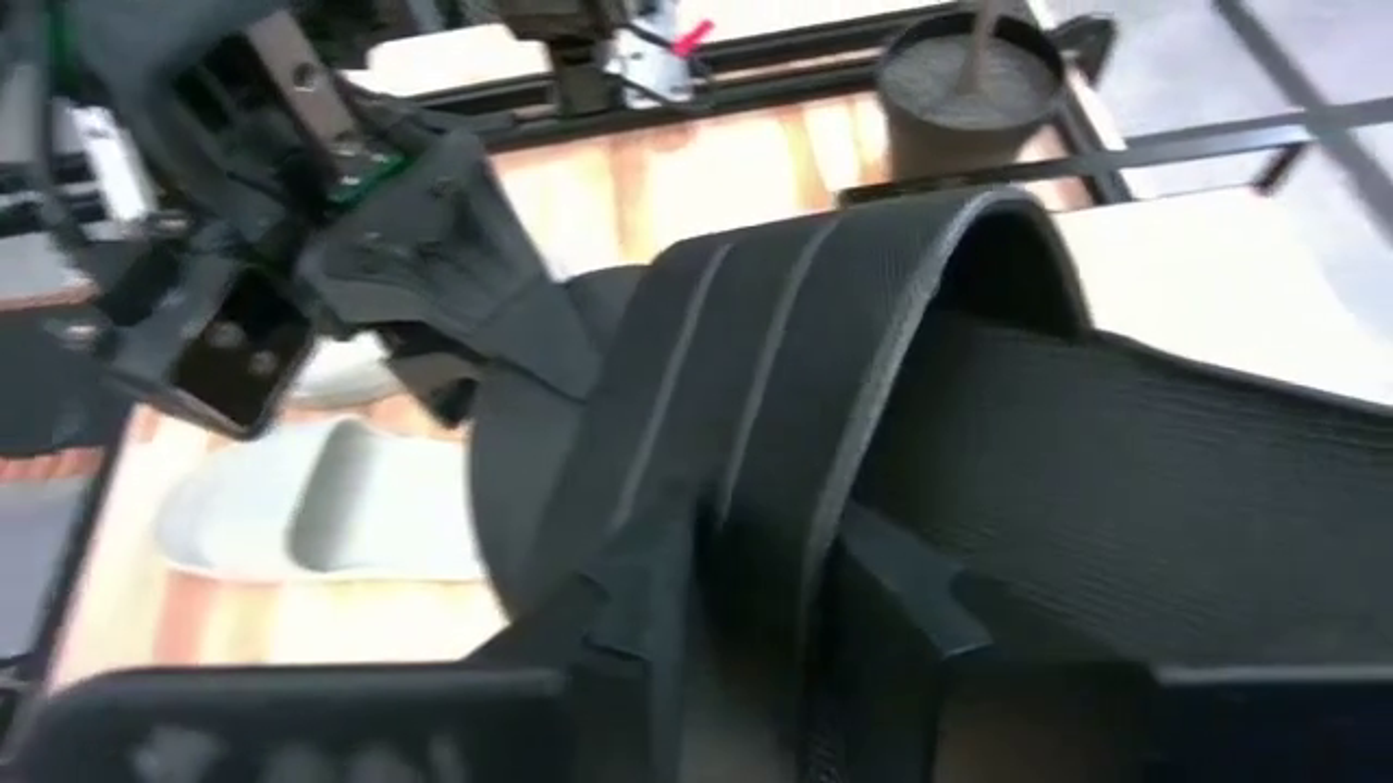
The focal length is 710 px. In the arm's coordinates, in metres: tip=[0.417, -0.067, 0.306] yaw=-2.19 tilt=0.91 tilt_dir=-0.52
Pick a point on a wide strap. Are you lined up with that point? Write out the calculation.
Wide strap: pixel (773, 553)
Where the gripper would land if lowered straight down: (761, 508)
Gap right in the picture ≈ 0.002 m
Gap up in the picture ≈ -0.011 m
Picture right, in the arm's axes = (cos(yaw), sin(yaw)) = (cos(-2.19), sin(-2.19)) = (-0.580, -0.814)
Picture up, in the arm's axes = (-sin(yaw), cos(yaw)) = (0.814, -0.580)
Move = gap right × picture right + gap up × picture up = 0.002 × (-0.580, -0.814) + (-0.011) × (0.814, -0.580) = (-0.010, 0.005) m
New position = tip + move = (0.417, -0.067) + (-0.010, 0.005) = (0.407, -0.062) m
Length of the move = √((-0.010)² + 0.005²) = 0.011 m
Lined up (within 0.02 m)? 0.011 < 0.02, so yes
